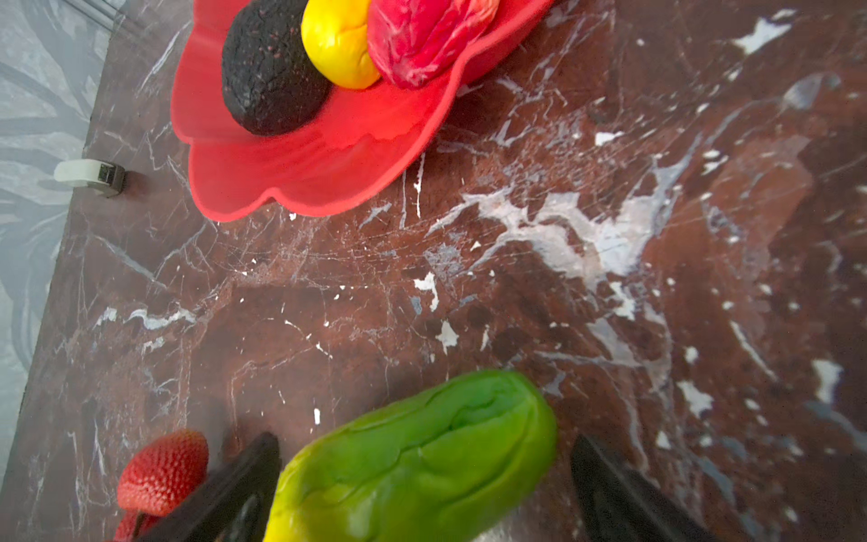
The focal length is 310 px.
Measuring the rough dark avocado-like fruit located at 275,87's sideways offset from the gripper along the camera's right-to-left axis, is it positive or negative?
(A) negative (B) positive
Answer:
B
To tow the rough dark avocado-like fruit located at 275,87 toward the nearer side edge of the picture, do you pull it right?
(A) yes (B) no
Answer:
B
